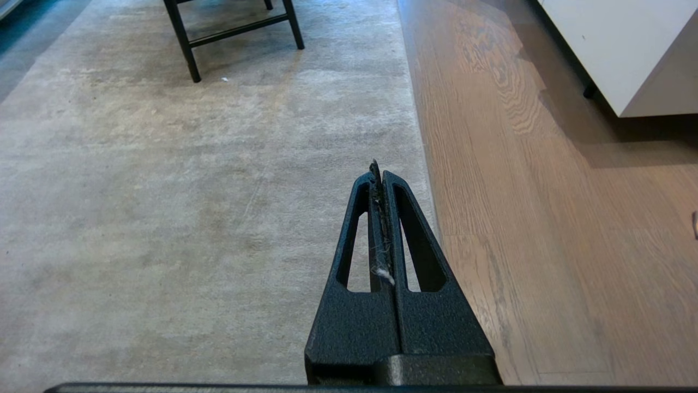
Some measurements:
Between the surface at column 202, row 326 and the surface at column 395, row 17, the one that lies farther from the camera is the surface at column 395, row 17.
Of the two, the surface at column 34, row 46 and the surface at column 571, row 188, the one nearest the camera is the surface at column 571, row 188.
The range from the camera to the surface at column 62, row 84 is 127.5 cm.
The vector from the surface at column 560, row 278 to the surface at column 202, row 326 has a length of 76.6 cm.
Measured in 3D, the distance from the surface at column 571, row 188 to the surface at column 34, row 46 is 203.3 cm.
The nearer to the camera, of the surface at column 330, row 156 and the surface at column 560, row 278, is the surface at column 560, row 278.
